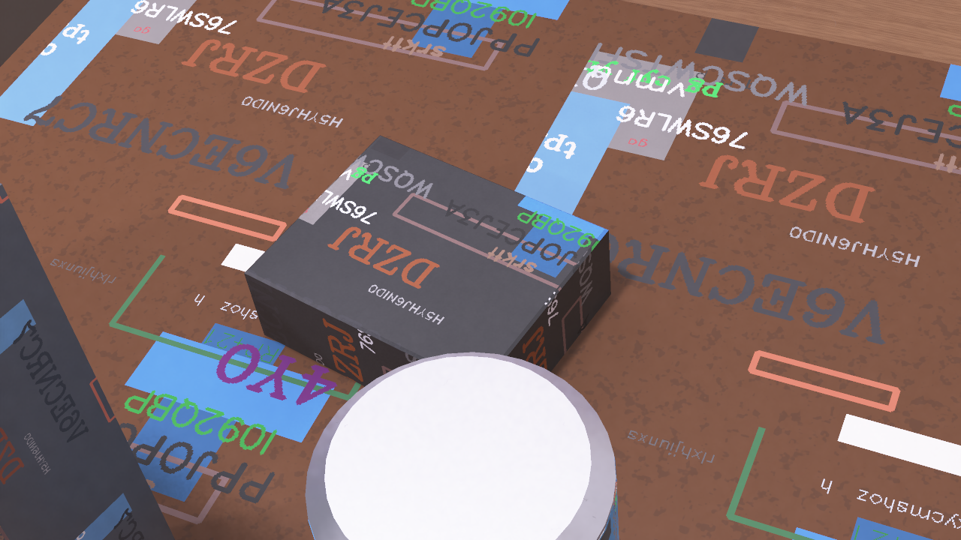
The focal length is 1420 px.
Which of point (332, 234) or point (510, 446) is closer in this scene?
point (510, 446)

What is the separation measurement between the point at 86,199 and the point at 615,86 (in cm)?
18.6

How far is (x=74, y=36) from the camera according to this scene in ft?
1.788

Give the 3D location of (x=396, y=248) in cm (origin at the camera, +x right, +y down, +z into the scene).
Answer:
(-2.5, -0.6, 41.5)

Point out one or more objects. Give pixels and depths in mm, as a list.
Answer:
- box (428, 269): 408 mm

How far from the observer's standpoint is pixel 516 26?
1.721ft

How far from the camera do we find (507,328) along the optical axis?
0.391 m

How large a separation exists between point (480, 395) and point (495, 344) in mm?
140

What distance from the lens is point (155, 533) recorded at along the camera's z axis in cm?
31.3

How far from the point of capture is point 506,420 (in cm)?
24.4

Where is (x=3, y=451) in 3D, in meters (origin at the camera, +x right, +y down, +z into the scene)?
(-0.088, 0.034, 0.263)

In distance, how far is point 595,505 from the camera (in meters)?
0.233

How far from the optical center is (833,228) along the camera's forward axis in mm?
445

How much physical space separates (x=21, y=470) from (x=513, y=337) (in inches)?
6.08

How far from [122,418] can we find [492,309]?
0.383 feet

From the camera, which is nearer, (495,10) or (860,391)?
(860,391)

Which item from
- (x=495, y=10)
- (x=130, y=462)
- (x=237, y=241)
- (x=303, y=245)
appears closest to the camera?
(x=130, y=462)

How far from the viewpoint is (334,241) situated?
1.373 ft
